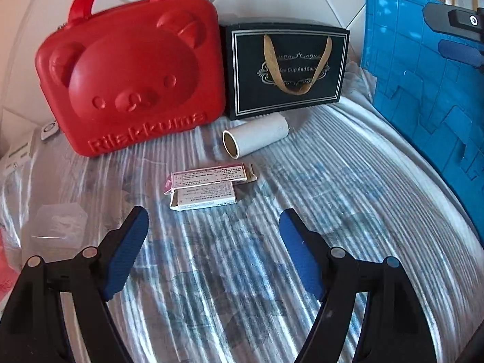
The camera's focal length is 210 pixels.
<question>The white paper roll at pixel (255, 135), length end to end (cm)? Just the number.</question>
<answer>10.7</answer>
<question>Does the white paper roll at pixel (255, 135) or the red bear-faced case at pixel (133, 73) sit farther from the camera?</question>
<answer>white paper roll</answer>
<question>What is the direct line distance between the white paper roll at pixel (255, 135) and the red bear-faced case at pixel (133, 73) (cm)? Just the number.</question>
<answer>19.1</answer>
<question>What's farther from the viewpoint: the dark gift box at pixel (287, 69) or the striped tablecloth at pixel (247, 282)?</question>
<answer>dark gift box</answer>
<question>Teleop here, how wide is the white paper roll at pixel (255, 135) so I can set the jaws (cm)? Just the number.</question>
<answer>4.4</answer>
